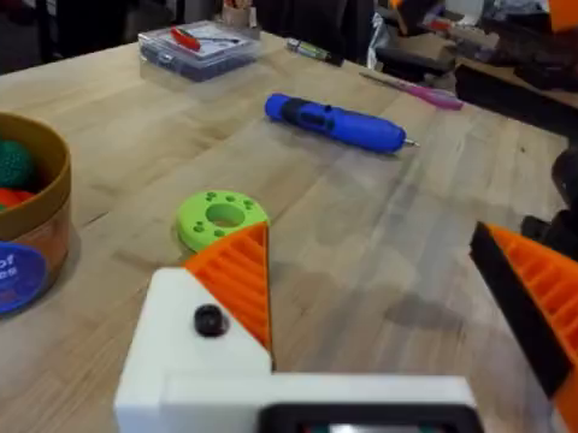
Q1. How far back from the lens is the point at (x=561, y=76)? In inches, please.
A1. About 65.7in

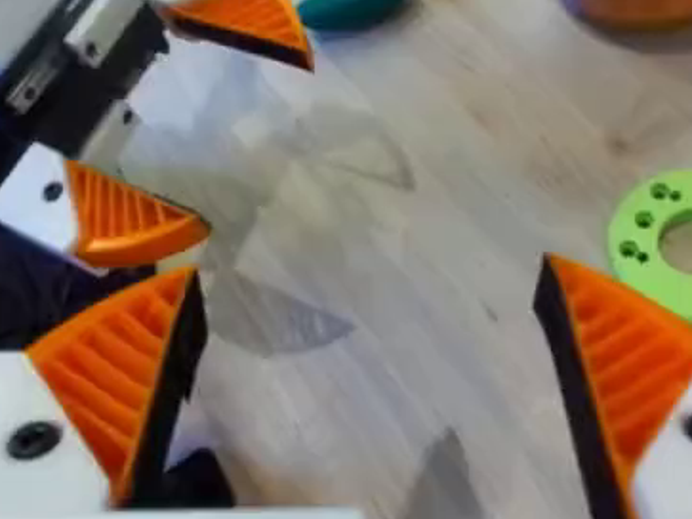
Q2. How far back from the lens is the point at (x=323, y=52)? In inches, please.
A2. About 20.9in

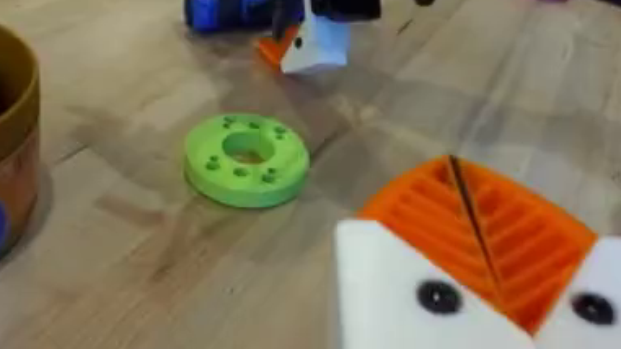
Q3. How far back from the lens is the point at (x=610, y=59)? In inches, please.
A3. About 27.9in

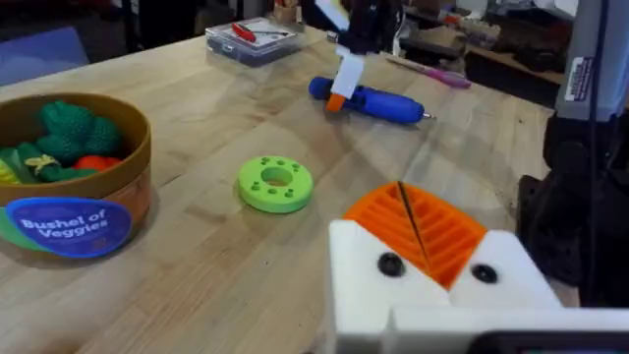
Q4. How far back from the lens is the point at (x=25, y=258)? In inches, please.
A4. About 11.9in

